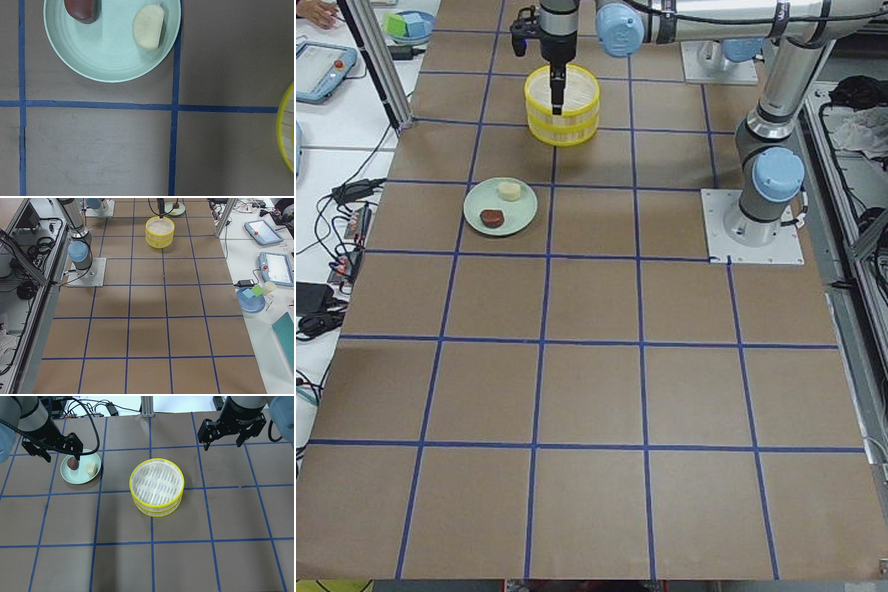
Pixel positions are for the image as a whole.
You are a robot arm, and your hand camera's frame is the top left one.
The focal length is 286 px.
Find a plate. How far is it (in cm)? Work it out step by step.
Pixel: (108, 60)
Edge pixels: (44, 18), (180, 18)
Apparent span = 180 − 44 = 136 px
True span ≈ 19.9 cm
Depth = focal length × true span ÷ apparent span = 286 × 19.9 ÷ 136 = 41.8 cm
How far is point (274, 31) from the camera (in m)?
0.431
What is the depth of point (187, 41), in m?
0.436
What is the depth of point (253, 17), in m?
0.430
